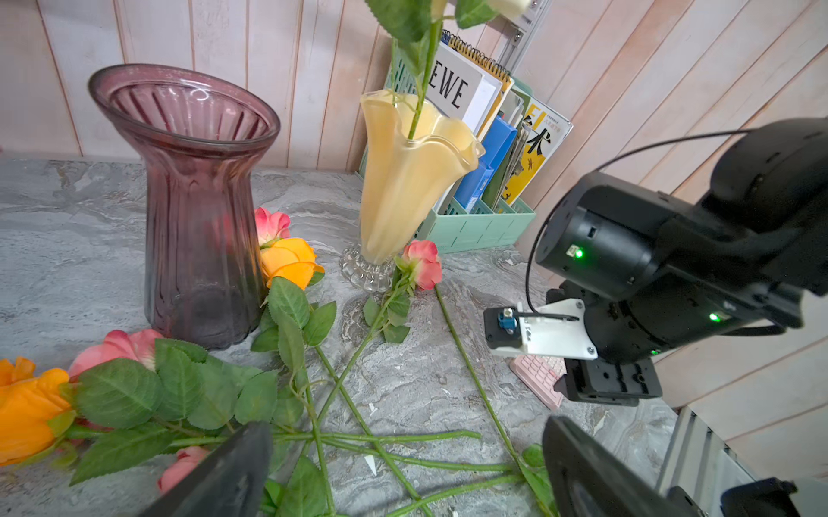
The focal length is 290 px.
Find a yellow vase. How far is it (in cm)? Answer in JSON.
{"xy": [412, 169], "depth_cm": 28.7}
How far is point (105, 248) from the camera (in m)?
0.319
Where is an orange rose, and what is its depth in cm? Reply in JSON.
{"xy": [289, 259], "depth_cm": 30.7}
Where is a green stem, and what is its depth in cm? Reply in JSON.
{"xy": [513, 478], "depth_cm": 32.0}
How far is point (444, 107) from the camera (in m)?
0.439
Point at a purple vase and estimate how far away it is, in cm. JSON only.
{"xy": [199, 128], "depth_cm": 21.1}
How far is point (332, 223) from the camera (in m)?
0.495
